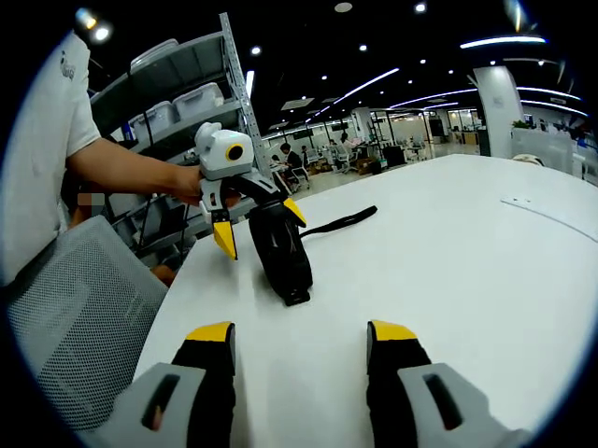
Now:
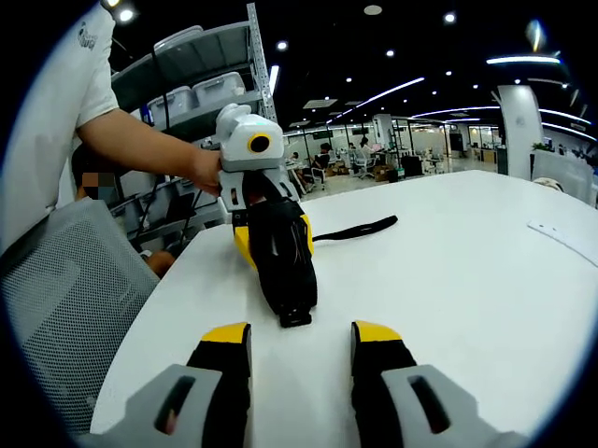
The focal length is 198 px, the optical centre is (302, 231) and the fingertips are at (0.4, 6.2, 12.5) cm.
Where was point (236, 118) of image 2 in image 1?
[212, 134]
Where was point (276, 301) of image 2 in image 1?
[277, 290]
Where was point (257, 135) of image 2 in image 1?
[233, 146]
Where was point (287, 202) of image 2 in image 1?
[279, 204]
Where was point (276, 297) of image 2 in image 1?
[277, 286]
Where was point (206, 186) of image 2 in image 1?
[190, 197]
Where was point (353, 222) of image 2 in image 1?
[338, 216]
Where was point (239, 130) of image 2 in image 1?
[216, 143]
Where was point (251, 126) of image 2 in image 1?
[227, 139]
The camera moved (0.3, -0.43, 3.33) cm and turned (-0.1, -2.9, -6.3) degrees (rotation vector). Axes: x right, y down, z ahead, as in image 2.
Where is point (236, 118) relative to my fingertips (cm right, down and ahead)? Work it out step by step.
In image 1: (212, 134)
Lens distortion: too large to triangulate
Depth ≈ 19.5 cm
Right of the camera ≈ -7.6 cm
Down from the camera ≈ -13.2 cm
Offset = (right, down, depth) − fingertips = (-7.6, -13.2, 19.5) − (0.4, 6.2, 12.5) = (-8.0, -19.4, 7.0) cm
Would closing now pinch that exact spot? no
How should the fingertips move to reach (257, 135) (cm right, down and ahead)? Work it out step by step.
In image 1: (233, 146)
Lens distortion: too large to triangulate
Depth ≈ 19.2 cm
Right of the camera ≈ -4.8 cm
Down from the camera ≈ -10.3 cm
Offset = (right, down, depth) − fingertips = (-4.8, -10.3, 19.2) − (0.4, 6.2, 12.5) = (-5.2, -16.5, 6.7) cm
Would closing now pinch that exact spot? no
